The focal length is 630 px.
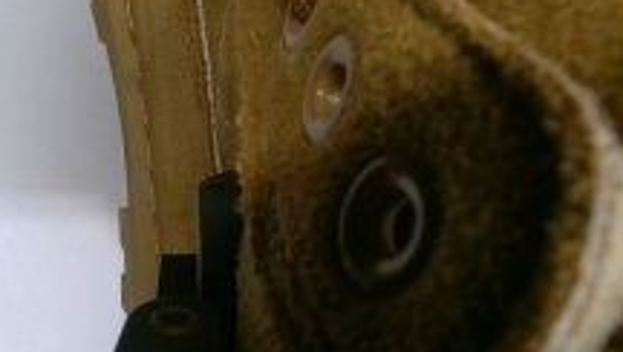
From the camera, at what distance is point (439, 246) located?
0.06 metres

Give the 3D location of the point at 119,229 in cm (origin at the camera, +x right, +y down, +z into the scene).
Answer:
(-11.0, 3.1, 34.8)

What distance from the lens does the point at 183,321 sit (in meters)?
0.08

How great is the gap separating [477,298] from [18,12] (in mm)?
336

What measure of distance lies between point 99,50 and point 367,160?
311mm

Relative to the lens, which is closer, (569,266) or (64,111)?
(569,266)

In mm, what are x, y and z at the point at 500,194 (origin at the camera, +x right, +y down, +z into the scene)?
(16, 2, 58)

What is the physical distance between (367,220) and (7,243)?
12.12 inches

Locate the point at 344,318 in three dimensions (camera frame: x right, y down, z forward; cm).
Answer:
(0.3, 1.5, 6.8)

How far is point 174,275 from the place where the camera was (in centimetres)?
9.7

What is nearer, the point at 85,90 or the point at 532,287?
the point at 532,287

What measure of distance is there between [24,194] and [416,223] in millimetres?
311

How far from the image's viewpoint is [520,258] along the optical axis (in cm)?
5.5

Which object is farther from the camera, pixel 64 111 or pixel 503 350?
pixel 64 111

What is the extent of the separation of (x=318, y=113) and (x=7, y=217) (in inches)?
11.70

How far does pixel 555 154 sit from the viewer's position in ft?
0.18

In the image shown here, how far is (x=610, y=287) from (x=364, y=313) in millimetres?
23

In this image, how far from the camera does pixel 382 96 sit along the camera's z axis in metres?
0.07

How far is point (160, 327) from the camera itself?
79 millimetres

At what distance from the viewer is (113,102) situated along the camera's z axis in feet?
1.14

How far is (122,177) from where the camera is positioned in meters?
0.35
